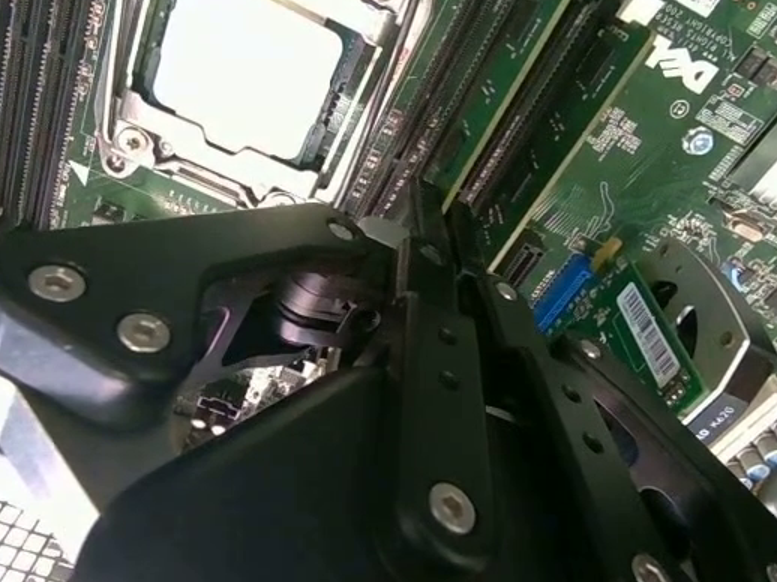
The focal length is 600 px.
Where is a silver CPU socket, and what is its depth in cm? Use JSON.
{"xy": [267, 24], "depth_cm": 15.0}
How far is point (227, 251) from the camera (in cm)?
9.5
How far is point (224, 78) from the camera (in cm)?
15.8
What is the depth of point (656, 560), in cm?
6.9
